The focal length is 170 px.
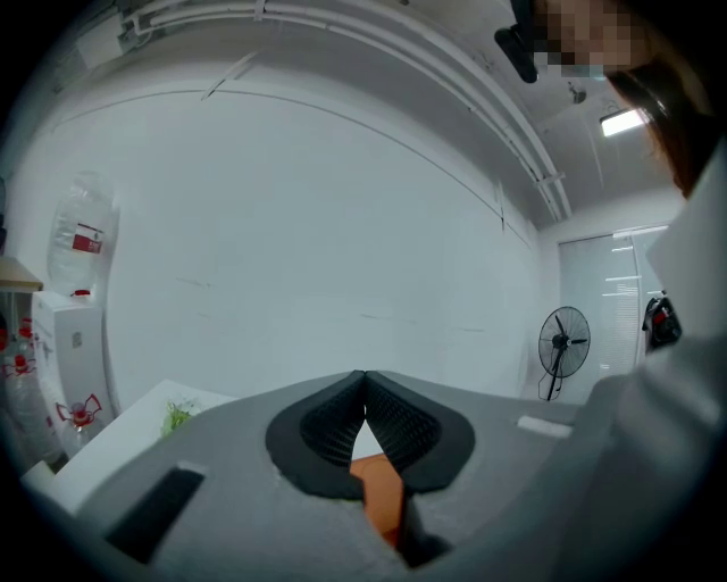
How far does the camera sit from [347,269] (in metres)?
0.737

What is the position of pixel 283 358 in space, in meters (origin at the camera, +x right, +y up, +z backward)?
(-0.320, -0.279, -0.612)

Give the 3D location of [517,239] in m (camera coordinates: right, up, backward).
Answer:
(1.730, 0.553, -1.524)

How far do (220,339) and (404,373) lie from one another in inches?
33.18

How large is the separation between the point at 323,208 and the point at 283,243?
23.7 cm

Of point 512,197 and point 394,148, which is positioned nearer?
point 394,148

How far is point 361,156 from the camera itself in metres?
0.804

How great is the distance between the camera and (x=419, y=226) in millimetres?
920

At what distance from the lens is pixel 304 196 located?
68.1 centimetres

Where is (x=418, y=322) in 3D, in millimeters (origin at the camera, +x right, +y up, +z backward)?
(284, -180, -871)

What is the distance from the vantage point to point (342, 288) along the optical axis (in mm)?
724

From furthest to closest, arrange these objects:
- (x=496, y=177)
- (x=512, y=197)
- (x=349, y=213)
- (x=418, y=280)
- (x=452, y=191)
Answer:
(x=512, y=197) > (x=496, y=177) > (x=452, y=191) > (x=418, y=280) > (x=349, y=213)

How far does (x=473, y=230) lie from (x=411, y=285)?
30.20 inches

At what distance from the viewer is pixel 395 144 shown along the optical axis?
0.910 metres

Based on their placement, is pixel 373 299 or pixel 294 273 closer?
pixel 294 273

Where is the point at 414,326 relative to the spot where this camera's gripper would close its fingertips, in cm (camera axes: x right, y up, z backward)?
(24.8, -14.8, -74.8)

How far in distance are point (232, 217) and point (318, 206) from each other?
1.202 feet

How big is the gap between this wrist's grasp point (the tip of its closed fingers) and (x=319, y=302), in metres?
0.604

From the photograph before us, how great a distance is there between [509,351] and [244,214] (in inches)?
87.86

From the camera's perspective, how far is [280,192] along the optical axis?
25.16 inches

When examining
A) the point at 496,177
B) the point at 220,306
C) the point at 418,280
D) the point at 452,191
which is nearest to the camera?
the point at 220,306

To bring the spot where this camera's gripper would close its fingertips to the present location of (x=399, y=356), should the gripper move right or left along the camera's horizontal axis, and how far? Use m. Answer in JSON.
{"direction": "right", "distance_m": 0.165}

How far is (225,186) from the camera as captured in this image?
545mm

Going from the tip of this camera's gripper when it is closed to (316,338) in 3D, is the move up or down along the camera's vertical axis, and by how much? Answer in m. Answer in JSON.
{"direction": "down", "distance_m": 0.150}

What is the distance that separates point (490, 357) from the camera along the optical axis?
3.811 feet

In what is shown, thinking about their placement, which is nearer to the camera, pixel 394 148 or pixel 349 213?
pixel 349 213

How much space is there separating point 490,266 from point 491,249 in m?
0.159
